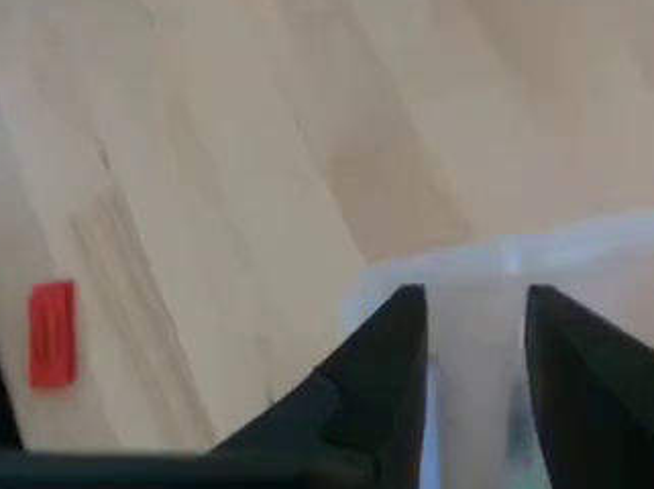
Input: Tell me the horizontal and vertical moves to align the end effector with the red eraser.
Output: 18.2cm to the left, then 12.2cm down.
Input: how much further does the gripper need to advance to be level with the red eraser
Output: 17.0cm.
